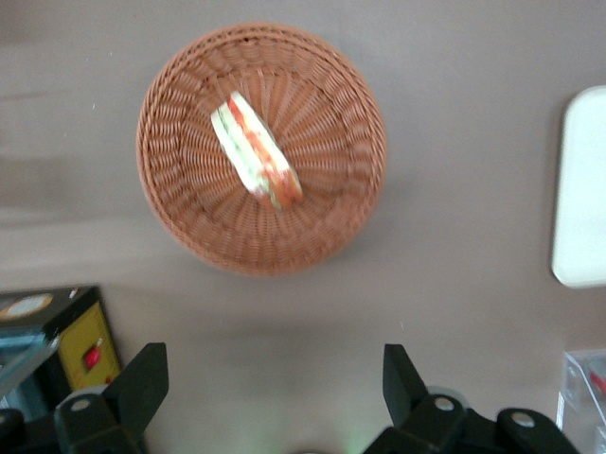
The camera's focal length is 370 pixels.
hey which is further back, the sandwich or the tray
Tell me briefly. The farther one is the tray.
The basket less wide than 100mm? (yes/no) no
